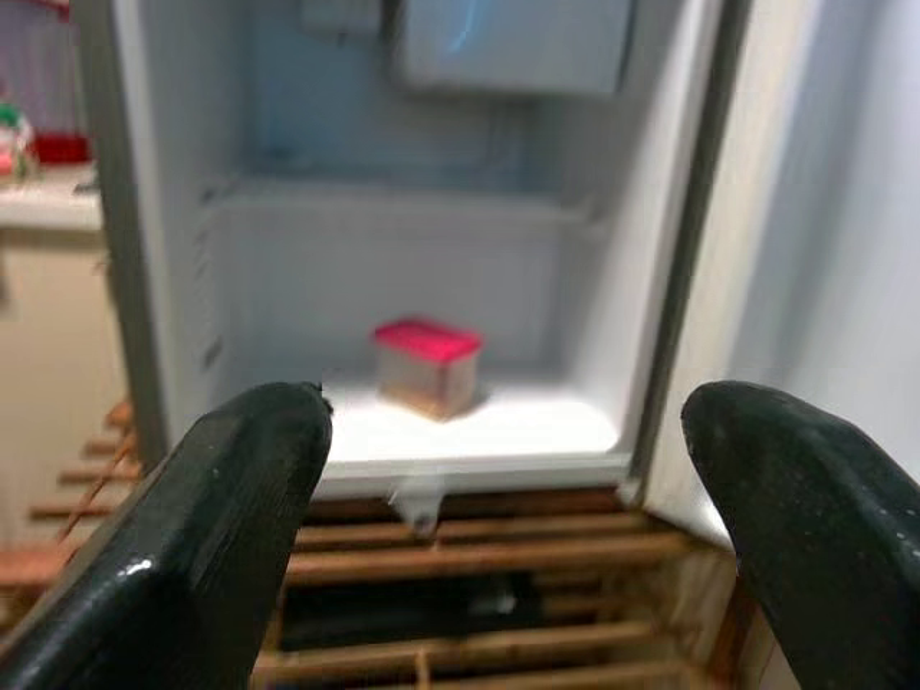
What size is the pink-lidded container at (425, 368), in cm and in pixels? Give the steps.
True span ≈ 8.7 cm
Edges: (379, 362), (476, 375)
Span in pixels = √((476 - 379)² + (375 - 362)²) = 98 px
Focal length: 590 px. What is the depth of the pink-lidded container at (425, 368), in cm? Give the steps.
Depth = focal length × true span / span in pixels = 590 × 8.7 / 98 = 52.4 cm
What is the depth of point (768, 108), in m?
0.32
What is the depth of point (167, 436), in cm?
41.8
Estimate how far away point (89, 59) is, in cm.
32.4
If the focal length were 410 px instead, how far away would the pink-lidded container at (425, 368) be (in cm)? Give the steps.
Depth = focal length × true span / span in pixels = 410 × 8.7 / 98 = 36.4 cm
